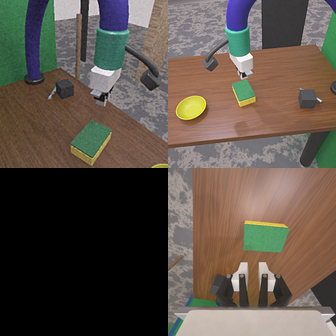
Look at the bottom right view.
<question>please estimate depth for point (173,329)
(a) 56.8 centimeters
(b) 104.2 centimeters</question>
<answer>b</answer>
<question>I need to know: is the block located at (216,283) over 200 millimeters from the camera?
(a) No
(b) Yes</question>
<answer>b</answer>
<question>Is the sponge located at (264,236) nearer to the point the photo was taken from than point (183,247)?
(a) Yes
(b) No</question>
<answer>a</answer>
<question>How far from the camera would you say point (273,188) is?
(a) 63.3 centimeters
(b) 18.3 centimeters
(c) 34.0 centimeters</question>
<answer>b</answer>
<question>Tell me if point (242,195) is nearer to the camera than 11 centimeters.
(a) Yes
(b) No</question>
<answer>b</answer>
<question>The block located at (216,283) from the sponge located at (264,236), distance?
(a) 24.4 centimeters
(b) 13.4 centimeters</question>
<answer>a</answer>
